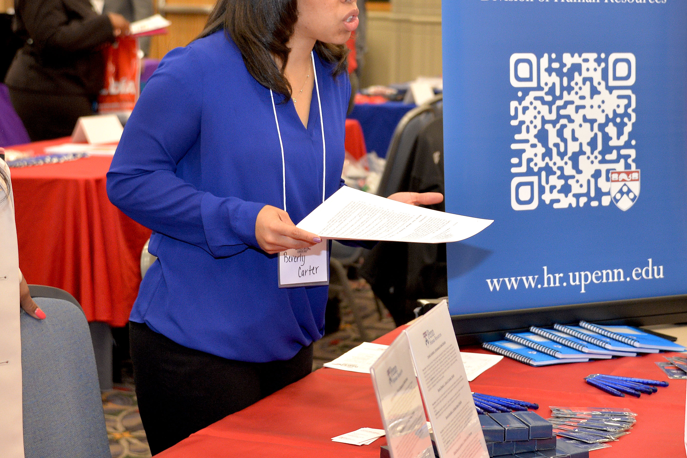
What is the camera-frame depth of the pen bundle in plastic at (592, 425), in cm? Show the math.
Opposite edges: (548, 420), (635, 421)
Physical span across the line of sight ≈ 13.9 cm
Span in the image = √((635 − 548)² + (421 − 420)²) = 87 px
Focal length ≈ 950 px
Depth = focal length × physical span / span in the image = 950 × 13.9 / 87 = 151.8 cm
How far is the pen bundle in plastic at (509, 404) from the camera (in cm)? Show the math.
Opposite edges: (472, 395), (538, 407)
Physical span across the line of sight ≈ 11.0 cm
Span in the image = √((538 − 472)² + (407 − 395)²) = 67 px
Depth = focal length × physical span / span in the image = 950 × 11.0 / 67 = 156.0 cm
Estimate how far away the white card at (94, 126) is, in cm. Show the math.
Opposite edges: (73, 130), (123, 129)
Physical span across the line of sight ≈ 22.0 cm
Span in the image = √((123 − 73)² + (130 − 129)²) = 50 px
Depth = focal length × physical span / span in the image = 950 × 22.0 / 50 = 418.0 cm
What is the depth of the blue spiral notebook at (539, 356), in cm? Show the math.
Opposite edges: (483, 342), (574, 363)
Physical span across the line of sight ≈ 18.3 cm
Span in the image = √((574 − 483)² + (363 − 342)²) = 93 px
Depth = focal length × physical span / span in the image = 950 × 18.3 / 93 = 186.9 cm
